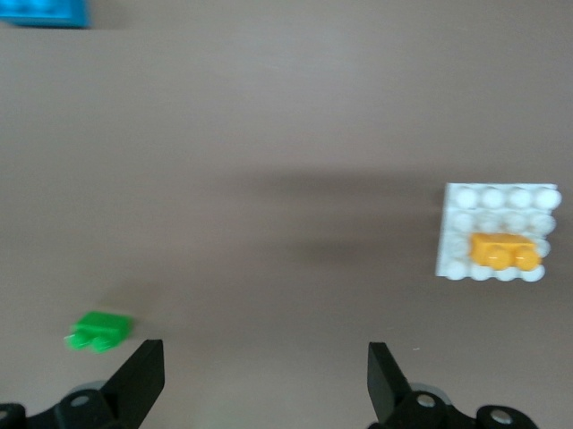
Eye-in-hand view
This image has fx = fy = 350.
Which object lies further away from the lens, the block at (x=506, y=252) or the spot at (x=223, y=222)?
(A) the spot at (x=223, y=222) (B) the block at (x=506, y=252)
(A)
Which object lies further away from the lens, the spot at (x=250, y=146) or the spot at (x=370, y=332)?
(A) the spot at (x=370, y=332) (B) the spot at (x=250, y=146)
(A)
Which object lies further away from the lens, the spot at (x=52, y=402) or the spot at (x=207, y=152)?
(A) the spot at (x=52, y=402) (B) the spot at (x=207, y=152)
(A)
How much is the distance from the block at (x=506, y=252) to the spot at (x=250, y=146)?
(A) 326 millimetres (B) 219 millimetres (C) 99 millimetres (D) 148 millimetres
(A)
What depth does the camera see the green two-stud brick at (x=101, y=332) at?
(A) 481 millimetres (B) 975 millimetres (C) 238 millimetres
(A)
